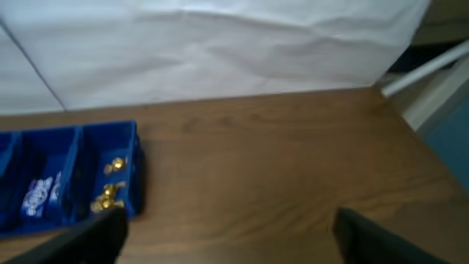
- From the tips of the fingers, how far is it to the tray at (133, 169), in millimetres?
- It measures 341 millimetres.
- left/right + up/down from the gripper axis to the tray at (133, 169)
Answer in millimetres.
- To line the gripper up with the tray at (133, 169) in its own frame, it should move 170 millimetres to the left and 165 millimetres down.
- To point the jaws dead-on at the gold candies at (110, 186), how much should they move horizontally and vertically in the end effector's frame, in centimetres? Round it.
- The gripper should go 23 centimetres to the left and 21 centimetres down.
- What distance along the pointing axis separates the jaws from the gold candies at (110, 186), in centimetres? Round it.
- Roughly 26 centimetres ahead of the tips.
